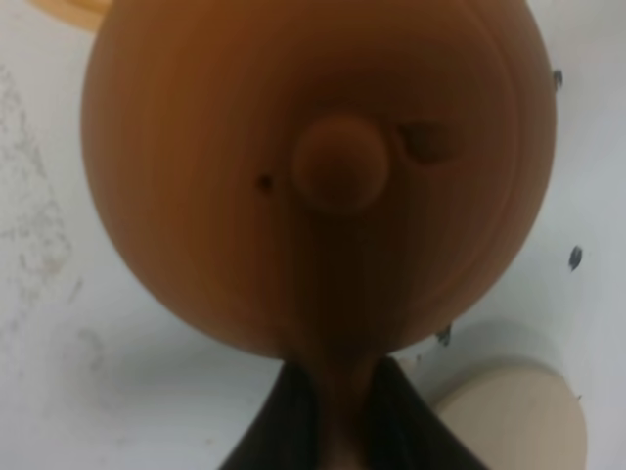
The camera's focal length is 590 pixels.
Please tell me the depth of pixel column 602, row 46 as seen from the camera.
9.5 inches

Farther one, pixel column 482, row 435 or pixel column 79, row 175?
pixel column 482, row 435

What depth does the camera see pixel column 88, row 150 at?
6.4 inches

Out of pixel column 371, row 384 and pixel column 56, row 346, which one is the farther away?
pixel column 56, row 346

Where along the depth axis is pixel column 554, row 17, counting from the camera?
8.9 inches

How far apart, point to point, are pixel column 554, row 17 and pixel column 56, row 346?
8.2 inches

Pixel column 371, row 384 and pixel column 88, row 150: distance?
4.1 inches

